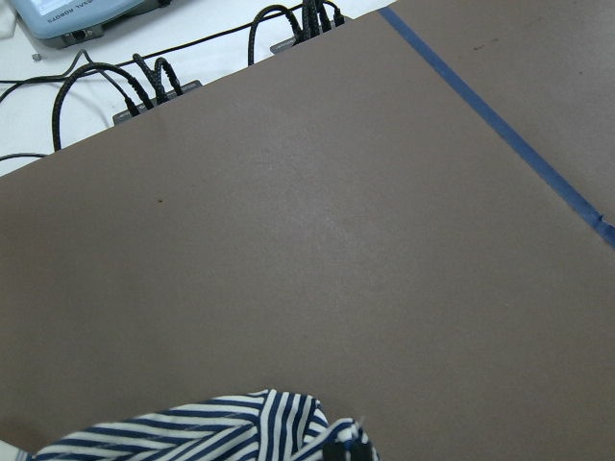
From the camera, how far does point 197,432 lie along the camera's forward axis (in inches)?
8.19

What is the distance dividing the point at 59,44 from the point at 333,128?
400mm

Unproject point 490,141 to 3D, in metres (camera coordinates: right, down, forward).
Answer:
(0.117, -0.056, 0.286)

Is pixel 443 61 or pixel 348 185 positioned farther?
pixel 443 61

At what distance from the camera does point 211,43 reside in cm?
49.8

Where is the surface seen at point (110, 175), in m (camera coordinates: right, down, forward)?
(-0.131, -0.036, 0.294)

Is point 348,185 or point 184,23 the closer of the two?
point 348,185

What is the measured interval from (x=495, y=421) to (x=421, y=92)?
212 millimetres

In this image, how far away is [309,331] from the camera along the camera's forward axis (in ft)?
0.768

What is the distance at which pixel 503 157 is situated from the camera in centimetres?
28.0

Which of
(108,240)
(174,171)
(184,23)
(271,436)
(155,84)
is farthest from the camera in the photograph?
(184,23)

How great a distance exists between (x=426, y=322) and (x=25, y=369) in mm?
212

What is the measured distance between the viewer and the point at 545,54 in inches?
12.57

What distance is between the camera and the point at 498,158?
10.99 inches

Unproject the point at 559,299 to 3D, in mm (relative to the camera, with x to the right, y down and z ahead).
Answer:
(132, 37, 234)

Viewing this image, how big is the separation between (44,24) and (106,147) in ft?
0.990

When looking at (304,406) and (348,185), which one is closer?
(304,406)

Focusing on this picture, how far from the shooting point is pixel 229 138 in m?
0.303

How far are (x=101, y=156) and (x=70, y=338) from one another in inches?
4.98

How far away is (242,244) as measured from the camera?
26.3 cm

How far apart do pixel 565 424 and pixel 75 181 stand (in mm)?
313

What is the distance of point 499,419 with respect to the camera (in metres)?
0.209

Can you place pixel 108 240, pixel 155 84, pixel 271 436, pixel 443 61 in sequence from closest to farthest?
pixel 271 436, pixel 108 240, pixel 443 61, pixel 155 84
